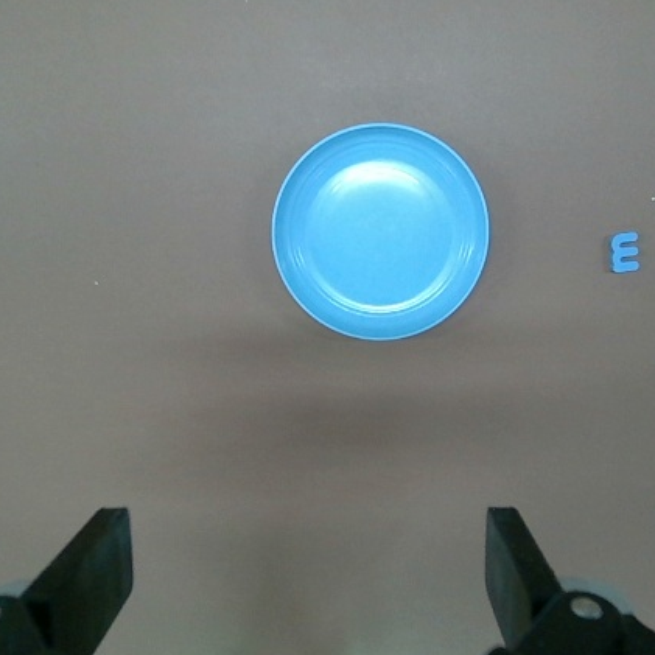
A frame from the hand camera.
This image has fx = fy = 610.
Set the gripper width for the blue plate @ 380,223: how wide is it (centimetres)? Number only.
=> 19.5
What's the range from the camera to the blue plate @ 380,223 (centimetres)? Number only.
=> 56.5
